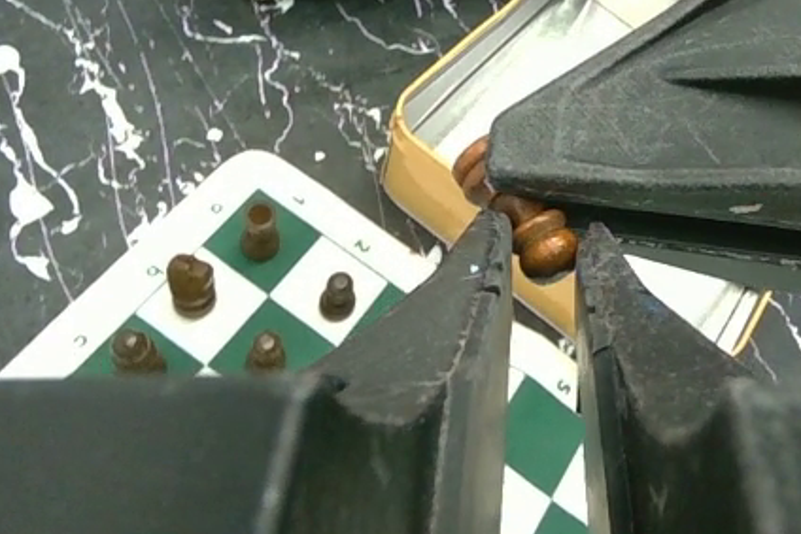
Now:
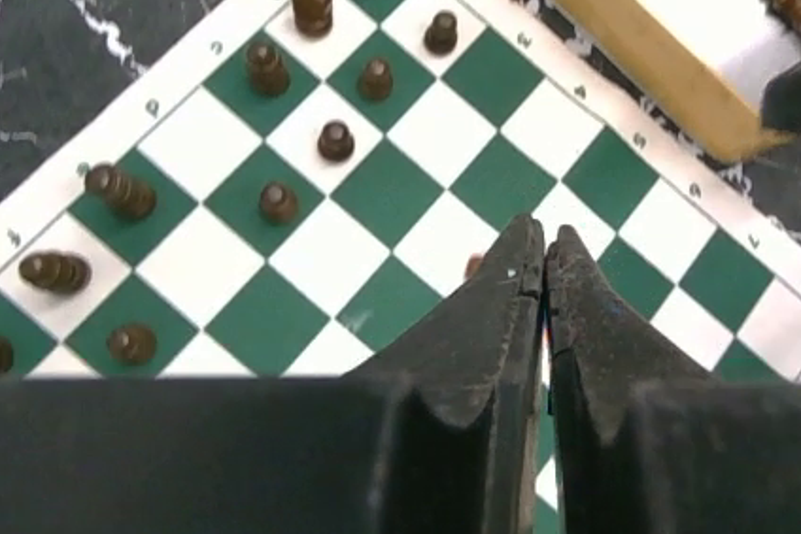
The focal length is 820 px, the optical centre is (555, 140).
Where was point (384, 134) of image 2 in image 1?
hidden
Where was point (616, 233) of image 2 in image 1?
[550, 498]
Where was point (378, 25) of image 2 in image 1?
[267, 295]
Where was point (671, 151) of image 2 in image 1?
hidden
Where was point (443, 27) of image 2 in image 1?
[338, 289]
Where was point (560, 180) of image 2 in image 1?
hidden
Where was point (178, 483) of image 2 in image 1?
on the gripper
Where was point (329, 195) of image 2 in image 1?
hidden
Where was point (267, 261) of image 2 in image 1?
out of view
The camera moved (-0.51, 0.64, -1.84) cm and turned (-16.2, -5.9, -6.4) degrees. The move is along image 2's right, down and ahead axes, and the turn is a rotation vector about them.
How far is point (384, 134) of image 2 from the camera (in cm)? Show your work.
Same point in image 1: hidden, so can't triangulate
Depth ≈ 36.8 cm
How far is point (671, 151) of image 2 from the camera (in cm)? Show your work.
Same point in image 1: hidden, so can't triangulate
Depth ≈ 39.9 cm
